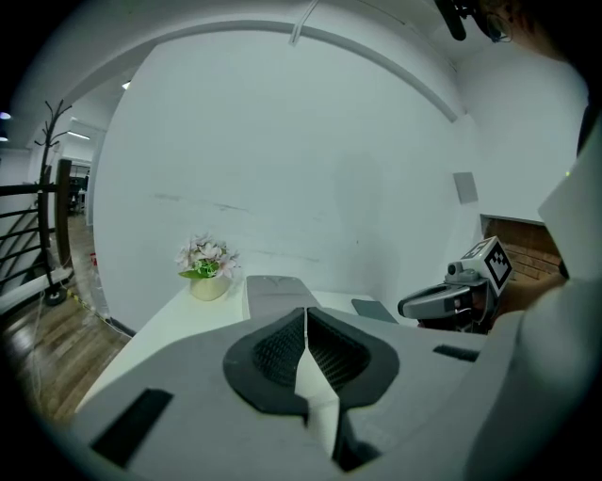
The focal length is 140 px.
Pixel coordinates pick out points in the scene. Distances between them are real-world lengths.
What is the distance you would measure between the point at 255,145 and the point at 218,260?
1.465 ft

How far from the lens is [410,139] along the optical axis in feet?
1.84

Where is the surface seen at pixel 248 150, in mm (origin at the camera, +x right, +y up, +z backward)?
(-206, 352, -481)

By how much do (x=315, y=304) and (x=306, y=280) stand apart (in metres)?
0.24

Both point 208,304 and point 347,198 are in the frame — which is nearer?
point 208,304

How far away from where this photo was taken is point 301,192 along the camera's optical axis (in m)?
0.54

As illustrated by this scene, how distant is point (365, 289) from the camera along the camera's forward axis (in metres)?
0.68

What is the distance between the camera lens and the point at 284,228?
56.2 cm

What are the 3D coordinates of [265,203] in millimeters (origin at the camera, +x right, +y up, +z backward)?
(-139, 142, -533)

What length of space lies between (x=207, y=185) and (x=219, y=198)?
71 millimetres

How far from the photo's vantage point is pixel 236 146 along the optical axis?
0.47 m

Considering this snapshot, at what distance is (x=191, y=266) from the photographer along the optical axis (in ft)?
1.13

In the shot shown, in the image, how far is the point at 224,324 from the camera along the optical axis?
0.33 meters

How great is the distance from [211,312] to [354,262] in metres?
0.60

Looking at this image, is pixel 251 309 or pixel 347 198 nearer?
pixel 251 309

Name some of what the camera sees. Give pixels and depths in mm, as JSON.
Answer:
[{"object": "box", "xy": [275, 286], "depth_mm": 430}]

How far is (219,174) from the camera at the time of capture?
0.48 m
